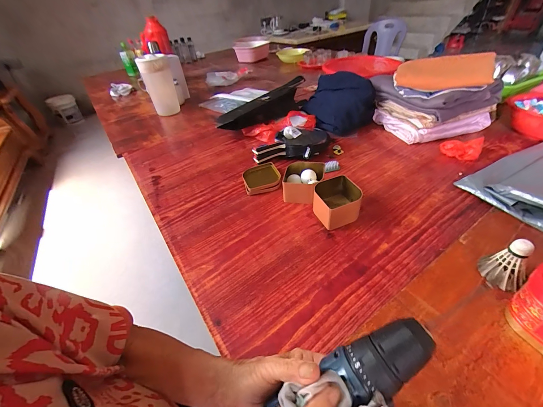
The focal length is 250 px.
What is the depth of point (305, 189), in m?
0.611
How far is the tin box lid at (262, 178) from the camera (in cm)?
70.8
